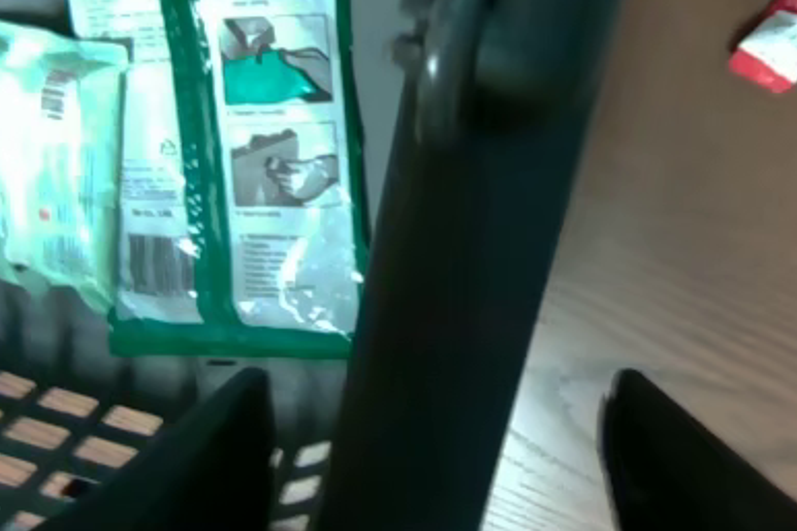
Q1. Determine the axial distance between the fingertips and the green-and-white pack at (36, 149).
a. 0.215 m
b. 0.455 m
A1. a. 0.215 m

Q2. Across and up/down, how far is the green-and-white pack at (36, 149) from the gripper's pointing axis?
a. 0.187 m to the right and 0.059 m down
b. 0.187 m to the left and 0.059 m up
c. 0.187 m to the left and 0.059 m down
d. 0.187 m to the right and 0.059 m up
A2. c. 0.187 m to the left and 0.059 m down

